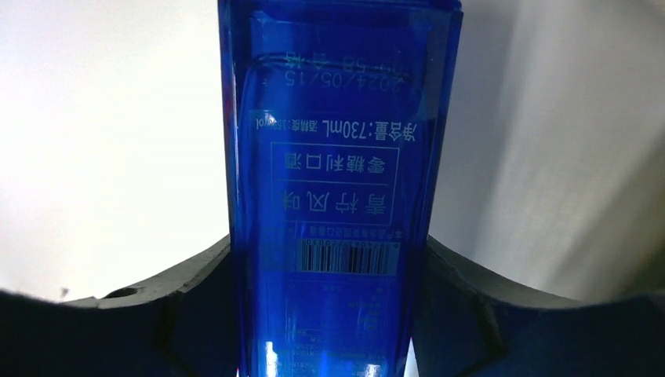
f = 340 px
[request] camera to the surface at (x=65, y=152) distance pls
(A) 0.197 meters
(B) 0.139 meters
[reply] A
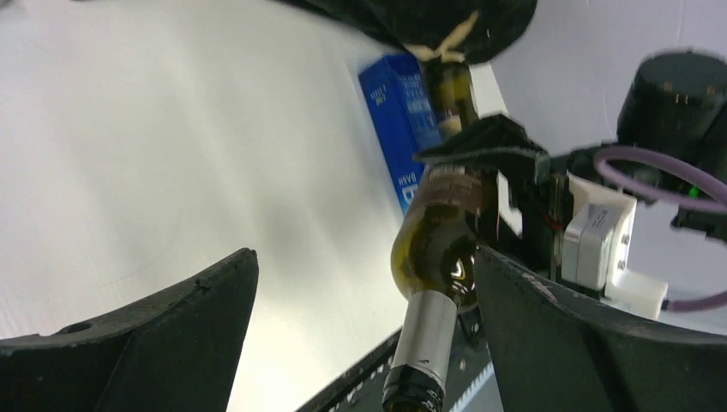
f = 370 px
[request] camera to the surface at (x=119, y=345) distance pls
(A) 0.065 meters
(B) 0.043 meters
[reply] A
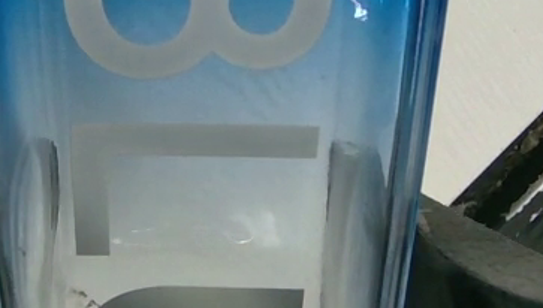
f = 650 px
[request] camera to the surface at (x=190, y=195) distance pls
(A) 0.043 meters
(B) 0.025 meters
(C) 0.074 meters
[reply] C
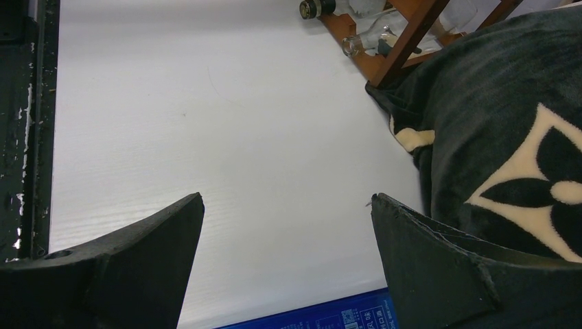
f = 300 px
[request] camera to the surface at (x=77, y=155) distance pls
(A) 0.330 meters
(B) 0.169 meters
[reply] A
